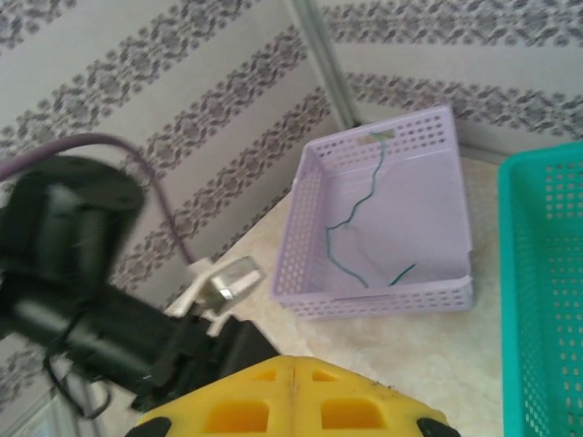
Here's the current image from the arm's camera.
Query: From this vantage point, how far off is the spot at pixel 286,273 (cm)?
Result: 55.2 cm
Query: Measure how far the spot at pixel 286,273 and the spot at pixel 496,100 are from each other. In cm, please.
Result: 40.1 cm
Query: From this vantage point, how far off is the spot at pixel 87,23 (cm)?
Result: 54.6 cm
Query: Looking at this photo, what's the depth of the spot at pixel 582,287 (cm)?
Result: 42.1 cm
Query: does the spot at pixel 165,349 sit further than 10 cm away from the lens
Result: Yes
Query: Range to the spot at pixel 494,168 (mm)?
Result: 594 mm
